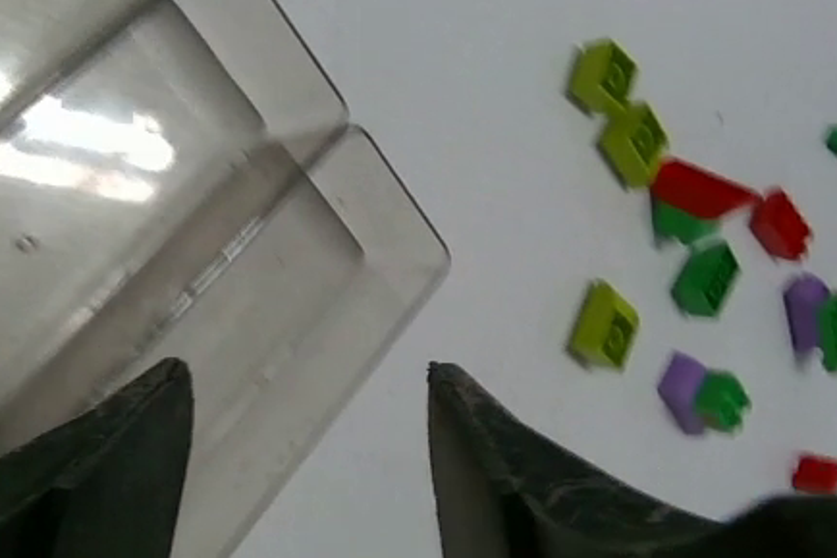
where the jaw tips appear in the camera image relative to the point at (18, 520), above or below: Above.
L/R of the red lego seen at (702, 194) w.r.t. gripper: Right.
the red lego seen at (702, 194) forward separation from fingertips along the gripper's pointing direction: 280 mm.
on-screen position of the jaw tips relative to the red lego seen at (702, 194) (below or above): Below.
